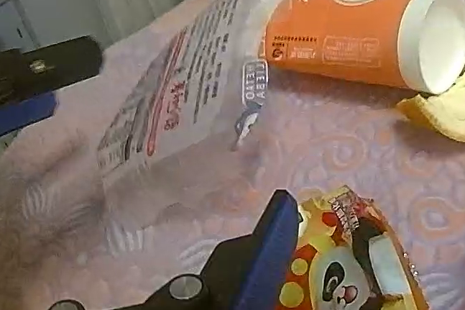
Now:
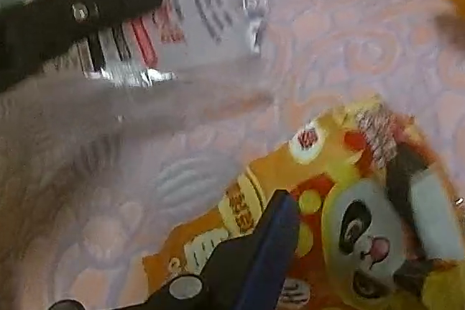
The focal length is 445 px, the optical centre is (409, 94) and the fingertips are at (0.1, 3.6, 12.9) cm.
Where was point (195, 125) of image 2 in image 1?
[207, 214]
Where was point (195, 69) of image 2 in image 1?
[202, 159]
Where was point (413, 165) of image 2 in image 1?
[372, 232]
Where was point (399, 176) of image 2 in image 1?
[361, 241]
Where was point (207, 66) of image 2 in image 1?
[213, 157]
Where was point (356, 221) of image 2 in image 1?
[334, 277]
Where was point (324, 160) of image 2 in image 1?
[308, 235]
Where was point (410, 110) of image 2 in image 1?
[373, 196]
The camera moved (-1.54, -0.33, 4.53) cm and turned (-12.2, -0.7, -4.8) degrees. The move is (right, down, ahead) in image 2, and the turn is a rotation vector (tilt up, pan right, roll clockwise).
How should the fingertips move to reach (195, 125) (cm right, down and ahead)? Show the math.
Same point in image 1: (207, 214)
Lens distortion: too large to triangulate
Depth by eye ≈ 15.9 cm
Right of the camera ≈ -8.3 cm
Down from the camera ≈ 1.2 cm
From the fingertips = (right, down, depth) - fingertips = (-8.3, 1.2, 15.9) - (0.1, 3.6, 12.9) = (-8.4, -2.4, 3.0) cm
Between the fingers? no
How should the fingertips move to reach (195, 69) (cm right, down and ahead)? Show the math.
Same point in image 1: (202, 159)
Lens distortion: too large to triangulate
Depth by eye ≈ 15.1 cm
Right of the camera ≈ -7.9 cm
Down from the camera ≈ -0.9 cm
From the fingertips = (right, down, depth) - fingertips = (-7.9, -0.9, 15.1) - (0.1, 3.6, 12.9) = (-8.0, -4.5, 2.2) cm
Between the fingers? no
